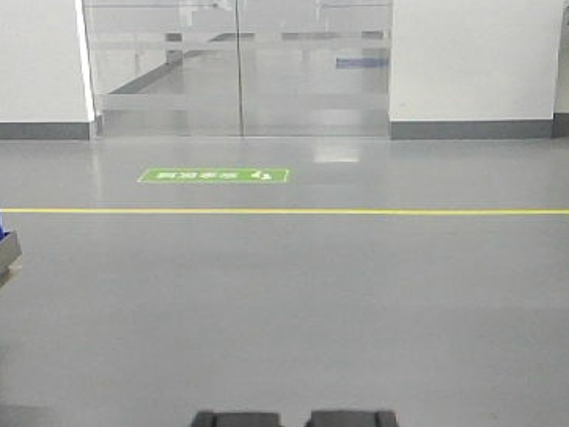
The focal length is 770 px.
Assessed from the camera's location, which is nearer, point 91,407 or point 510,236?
point 91,407

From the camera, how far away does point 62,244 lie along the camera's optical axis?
294.1 cm

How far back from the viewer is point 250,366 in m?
2.002

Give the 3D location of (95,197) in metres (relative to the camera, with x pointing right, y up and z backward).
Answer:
(-0.865, 0.075, -3.553)

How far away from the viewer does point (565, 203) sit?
3.260 meters

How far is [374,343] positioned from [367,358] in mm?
97

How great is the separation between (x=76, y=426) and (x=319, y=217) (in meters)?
1.616

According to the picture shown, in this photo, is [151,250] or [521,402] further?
[151,250]

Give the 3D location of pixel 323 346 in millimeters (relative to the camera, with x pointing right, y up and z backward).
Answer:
(105, -361, -2099)

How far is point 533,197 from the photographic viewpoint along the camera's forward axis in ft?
11.066

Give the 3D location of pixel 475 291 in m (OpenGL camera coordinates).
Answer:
(0.597, -0.244, -2.428)

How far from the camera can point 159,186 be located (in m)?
3.704

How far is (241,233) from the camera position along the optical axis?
3.007 metres

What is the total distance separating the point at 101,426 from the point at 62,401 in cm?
16.0

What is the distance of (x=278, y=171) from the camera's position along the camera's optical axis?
12.820 feet

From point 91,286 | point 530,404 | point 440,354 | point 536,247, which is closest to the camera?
point 530,404

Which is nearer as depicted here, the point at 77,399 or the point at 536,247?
the point at 77,399

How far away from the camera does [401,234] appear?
9.640 feet

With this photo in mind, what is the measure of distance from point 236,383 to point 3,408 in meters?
0.555

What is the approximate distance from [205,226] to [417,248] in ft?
2.808

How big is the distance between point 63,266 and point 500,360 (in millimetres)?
1524

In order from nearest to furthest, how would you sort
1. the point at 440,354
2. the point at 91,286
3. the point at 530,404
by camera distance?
1. the point at 530,404
2. the point at 440,354
3. the point at 91,286

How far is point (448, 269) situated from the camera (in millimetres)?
2608
